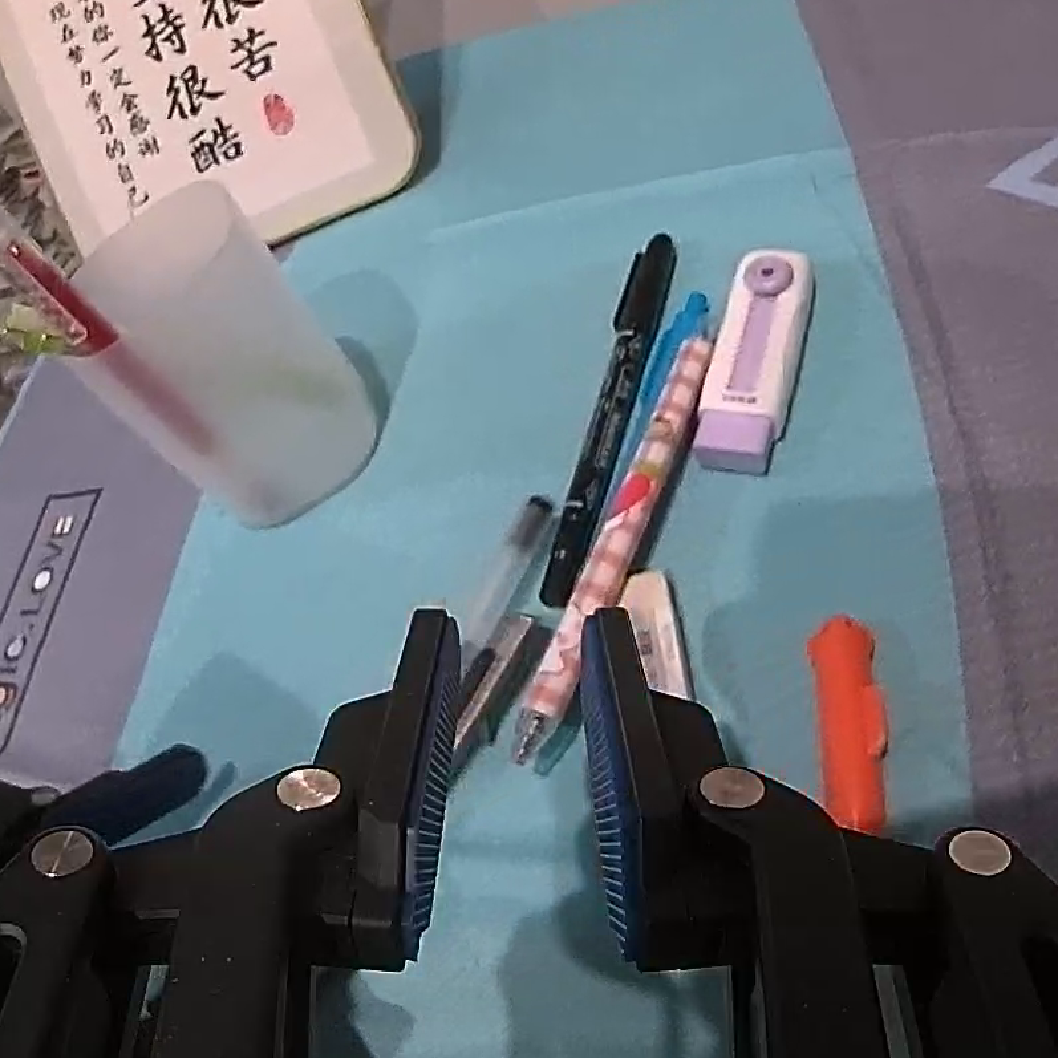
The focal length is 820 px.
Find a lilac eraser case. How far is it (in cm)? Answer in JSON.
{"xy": [752, 365], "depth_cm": 22.8}
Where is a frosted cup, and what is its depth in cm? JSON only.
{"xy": [240, 378], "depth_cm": 22.9}
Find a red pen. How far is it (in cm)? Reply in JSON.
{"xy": [52, 283], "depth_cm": 18.4}
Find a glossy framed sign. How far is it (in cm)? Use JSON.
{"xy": [194, 33], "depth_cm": 33.7}
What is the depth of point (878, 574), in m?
0.192
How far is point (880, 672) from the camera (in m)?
0.176
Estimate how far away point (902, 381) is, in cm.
22.3
